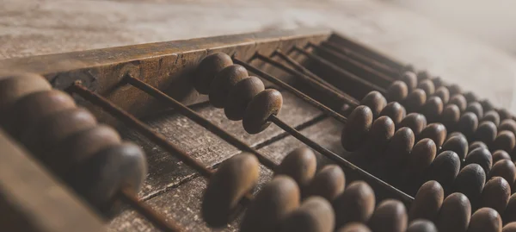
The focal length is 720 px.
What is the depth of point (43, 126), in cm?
21.7
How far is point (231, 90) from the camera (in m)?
0.31
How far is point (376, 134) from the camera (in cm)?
31.4
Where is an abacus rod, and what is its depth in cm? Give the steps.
Location: (199, 119)
Edge pixels: (128, 76), (276, 166)
Size in pixels = √((276 − 128)² + (166 − 76)²) = 173 px
Real size ≈ 6.6 cm
Distance from the camera = focal length × real size / size in pixels = 720 × 6.6 / 173 = 27.5 cm
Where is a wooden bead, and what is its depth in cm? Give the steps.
Location: (109, 174)
Edge pixels: (76, 191), (144, 157)
Size in pixels = √((144 − 76)² + (191 − 157)²) = 76 px
Real size ≈ 2.2 cm
Distance from the camera = focal length × real size / size in pixels = 720 × 2.2 / 76 = 20.8 cm
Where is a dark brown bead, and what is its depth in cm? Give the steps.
Location: (229, 188)
Edge pixels: (206, 222), (251, 154)
Size in pixels = √((251 − 206)² + (222 − 154)²) = 82 px
Real size ≈ 2.6 cm
Distance from the camera = focal length × real size / size in pixels = 720 × 2.6 / 82 = 22.8 cm
